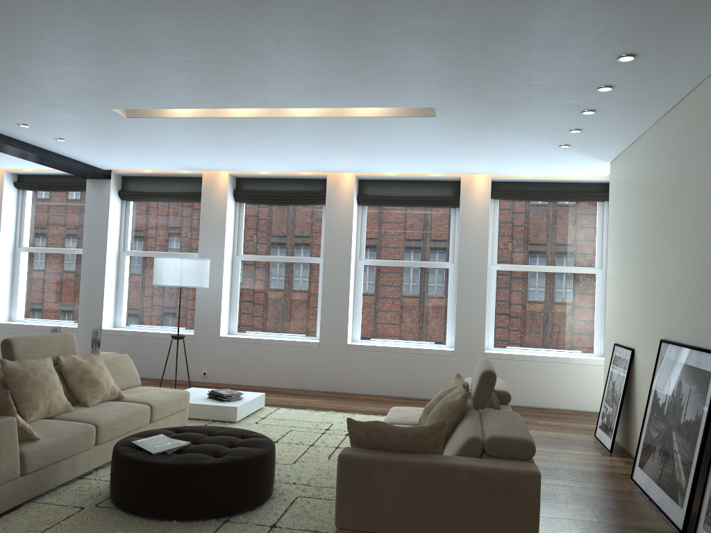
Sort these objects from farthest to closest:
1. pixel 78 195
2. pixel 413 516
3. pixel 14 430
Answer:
pixel 78 195 → pixel 14 430 → pixel 413 516

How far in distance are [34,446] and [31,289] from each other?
666 cm

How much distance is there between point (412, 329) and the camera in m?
8.62

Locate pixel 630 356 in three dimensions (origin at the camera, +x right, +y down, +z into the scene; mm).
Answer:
(2586, 847, 5799)

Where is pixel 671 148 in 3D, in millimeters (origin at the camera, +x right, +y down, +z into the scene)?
(2533, -948, 4932)

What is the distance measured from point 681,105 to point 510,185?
371 centimetres

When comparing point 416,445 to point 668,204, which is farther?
point 668,204

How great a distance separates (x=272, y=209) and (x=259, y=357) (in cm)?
217

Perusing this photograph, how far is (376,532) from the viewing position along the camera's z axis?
308cm

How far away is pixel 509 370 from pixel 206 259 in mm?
4179

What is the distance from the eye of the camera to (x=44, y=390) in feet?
14.6

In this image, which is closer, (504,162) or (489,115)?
(489,115)

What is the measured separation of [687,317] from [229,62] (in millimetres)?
3765

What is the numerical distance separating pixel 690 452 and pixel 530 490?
5.38 feet

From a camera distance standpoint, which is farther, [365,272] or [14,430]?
[365,272]

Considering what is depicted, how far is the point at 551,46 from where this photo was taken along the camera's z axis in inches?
152

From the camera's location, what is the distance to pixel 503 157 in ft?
22.9

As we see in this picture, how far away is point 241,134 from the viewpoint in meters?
6.46

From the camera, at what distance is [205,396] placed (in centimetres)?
670

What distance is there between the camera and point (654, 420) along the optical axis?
4.71m

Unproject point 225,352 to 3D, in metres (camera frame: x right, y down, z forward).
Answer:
(-1.84, 1.21, 8.72)

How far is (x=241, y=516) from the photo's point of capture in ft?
12.2

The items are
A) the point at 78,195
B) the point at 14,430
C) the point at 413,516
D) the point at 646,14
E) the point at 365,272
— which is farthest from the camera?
the point at 78,195
